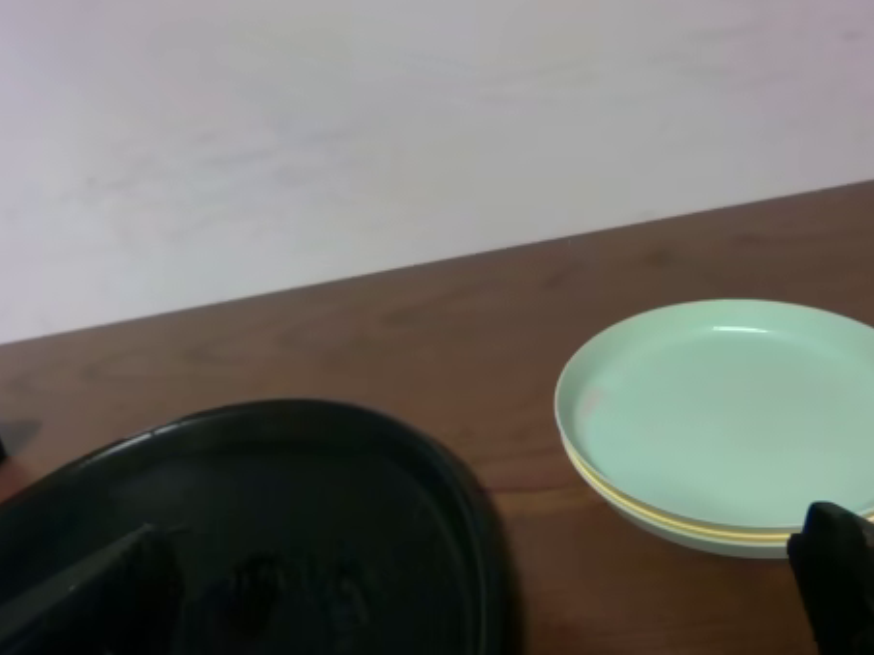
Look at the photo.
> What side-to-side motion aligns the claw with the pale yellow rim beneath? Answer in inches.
6.0 inches right
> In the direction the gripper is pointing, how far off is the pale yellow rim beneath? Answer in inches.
about 8.5 inches
